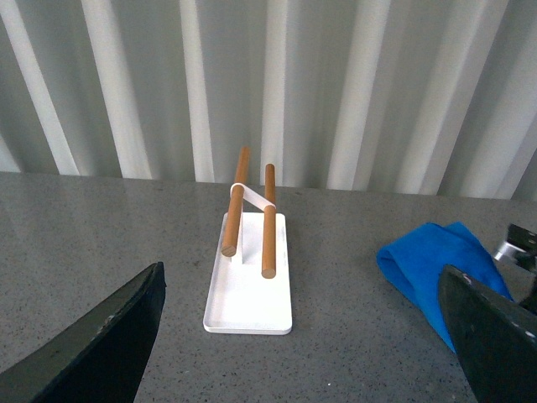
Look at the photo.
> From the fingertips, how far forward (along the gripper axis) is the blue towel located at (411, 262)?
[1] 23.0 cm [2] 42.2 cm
[1] 23.0 cm
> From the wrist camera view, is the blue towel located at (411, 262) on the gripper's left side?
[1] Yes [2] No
[2] No
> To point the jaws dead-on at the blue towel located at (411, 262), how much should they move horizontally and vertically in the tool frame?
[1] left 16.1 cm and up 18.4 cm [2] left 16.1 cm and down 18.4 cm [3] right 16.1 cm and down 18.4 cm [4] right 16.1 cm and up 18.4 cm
[3] right 16.1 cm and down 18.4 cm
